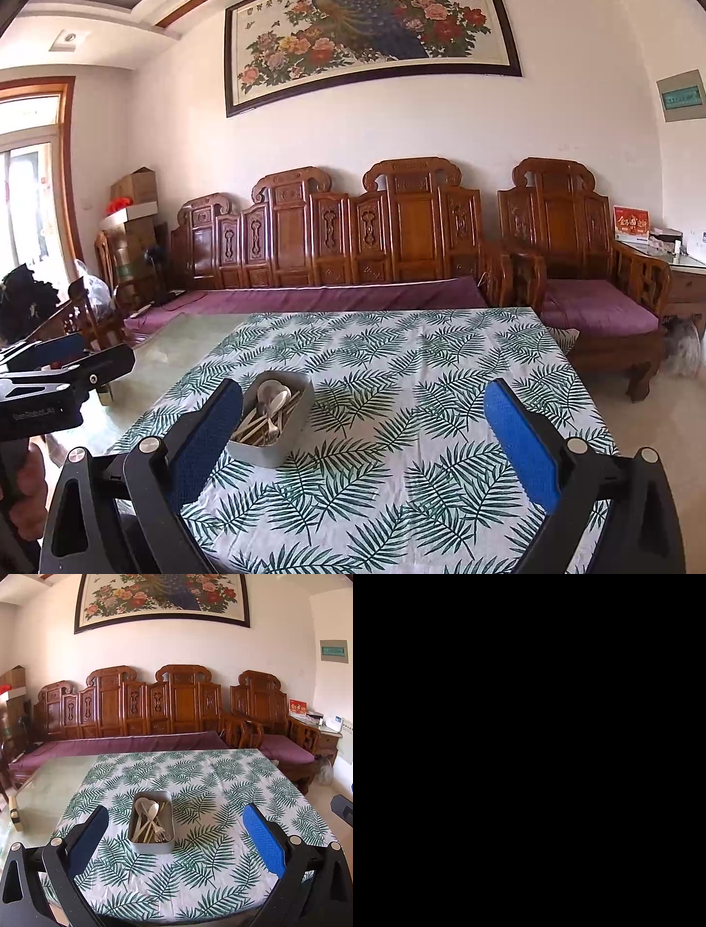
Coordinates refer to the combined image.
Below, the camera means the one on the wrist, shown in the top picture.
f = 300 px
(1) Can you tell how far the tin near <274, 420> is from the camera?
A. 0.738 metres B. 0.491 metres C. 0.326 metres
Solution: B
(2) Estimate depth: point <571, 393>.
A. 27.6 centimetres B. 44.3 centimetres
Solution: B
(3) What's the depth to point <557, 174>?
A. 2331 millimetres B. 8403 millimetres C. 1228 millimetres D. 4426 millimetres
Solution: C
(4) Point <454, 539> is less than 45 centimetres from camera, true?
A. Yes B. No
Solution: A
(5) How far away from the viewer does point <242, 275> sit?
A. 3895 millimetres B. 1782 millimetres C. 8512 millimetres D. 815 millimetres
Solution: B
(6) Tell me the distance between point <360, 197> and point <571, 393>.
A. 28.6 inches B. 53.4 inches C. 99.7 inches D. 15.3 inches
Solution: B
